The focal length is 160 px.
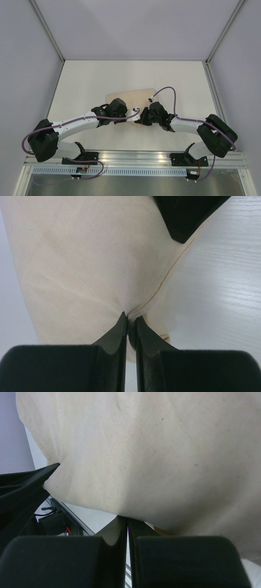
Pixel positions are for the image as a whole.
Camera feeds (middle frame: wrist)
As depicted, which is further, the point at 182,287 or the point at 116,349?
the point at 182,287

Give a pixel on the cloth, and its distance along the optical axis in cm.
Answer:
(90,257), 20.1 cm

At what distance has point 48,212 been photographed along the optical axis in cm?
20.3

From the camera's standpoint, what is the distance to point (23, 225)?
0.223 m

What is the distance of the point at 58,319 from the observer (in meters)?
0.242

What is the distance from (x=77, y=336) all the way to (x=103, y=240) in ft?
0.473

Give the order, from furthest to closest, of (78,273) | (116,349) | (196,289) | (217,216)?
(78,273) → (196,289) → (217,216) → (116,349)

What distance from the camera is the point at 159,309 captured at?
0.670 ft

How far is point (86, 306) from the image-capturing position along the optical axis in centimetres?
21.9

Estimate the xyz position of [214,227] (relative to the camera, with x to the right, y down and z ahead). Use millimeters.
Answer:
(83, -69, 161)

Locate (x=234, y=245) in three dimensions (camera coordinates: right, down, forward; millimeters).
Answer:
(102, -50, 159)

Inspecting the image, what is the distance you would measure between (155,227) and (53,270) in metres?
0.149

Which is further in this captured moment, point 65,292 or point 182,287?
point 65,292

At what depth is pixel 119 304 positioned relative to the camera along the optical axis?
0.655 ft

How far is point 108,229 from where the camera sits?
183 millimetres

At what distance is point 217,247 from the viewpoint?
165 mm

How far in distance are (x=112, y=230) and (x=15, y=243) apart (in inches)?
6.44

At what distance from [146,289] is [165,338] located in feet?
0.259
